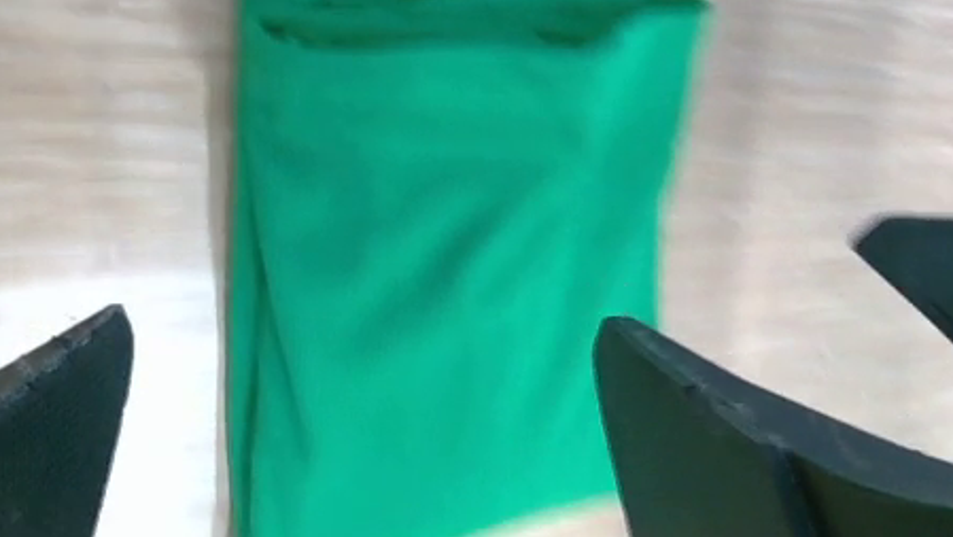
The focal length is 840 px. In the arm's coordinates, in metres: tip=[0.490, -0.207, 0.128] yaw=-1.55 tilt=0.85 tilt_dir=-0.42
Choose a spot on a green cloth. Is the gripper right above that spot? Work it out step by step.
Green cloth: at (468, 15)
Going straight down, the gripper lands at: (207, 238)
Offset right in the picture: about 0.080 m
Offset up in the picture: about 0.067 m
Picture right, in the arm's axes = (cos(yaw), sin(yaw)) = (cos(-1.55), sin(-1.55)) = (0.021, -1.000)
Picture up, in the arm's axes = (-sin(yaw), cos(yaw)) = (1.000, 0.021)
Move = offset right * picture right + offset up * picture up = 0.080 * (0.021, -1.000) + 0.067 * (1.000, 0.021) = (0.069, -0.079) m
Goal = tip + move = (0.490, -0.207) + (0.069, -0.079) = (0.559, -0.286) m
Distance to move = sqrt(0.069^2 + (-0.079)^2) = 0.105 m
Lined up (within 0.02 m)? 0.105 >= 0.02, so no
